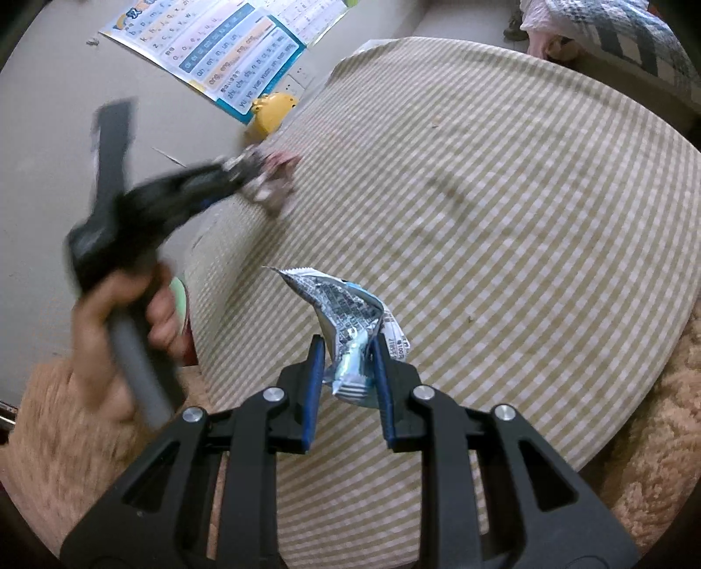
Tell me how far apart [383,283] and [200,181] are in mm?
140

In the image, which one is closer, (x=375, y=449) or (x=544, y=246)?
(x=544, y=246)

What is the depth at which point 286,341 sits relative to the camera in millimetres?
224

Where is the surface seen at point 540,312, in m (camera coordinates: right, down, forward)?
(0.108, 0.021, 0.123)

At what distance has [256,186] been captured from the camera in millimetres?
219

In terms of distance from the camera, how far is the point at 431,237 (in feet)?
0.582

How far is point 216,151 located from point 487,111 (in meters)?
0.668

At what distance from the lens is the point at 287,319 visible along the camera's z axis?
0.231 meters

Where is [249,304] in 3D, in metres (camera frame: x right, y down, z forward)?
(-0.104, 0.032, 0.270)

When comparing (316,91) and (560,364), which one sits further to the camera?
(316,91)

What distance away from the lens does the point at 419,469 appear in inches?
5.16

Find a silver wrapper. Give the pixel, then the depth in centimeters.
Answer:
[341,306], 12.7 centimeters

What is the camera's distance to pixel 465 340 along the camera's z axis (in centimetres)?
14.5

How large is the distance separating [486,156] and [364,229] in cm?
11.3

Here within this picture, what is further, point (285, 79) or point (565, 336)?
point (285, 79)

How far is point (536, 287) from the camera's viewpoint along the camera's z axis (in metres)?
0.129

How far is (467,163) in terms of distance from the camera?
176 mm

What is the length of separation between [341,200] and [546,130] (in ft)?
0.623
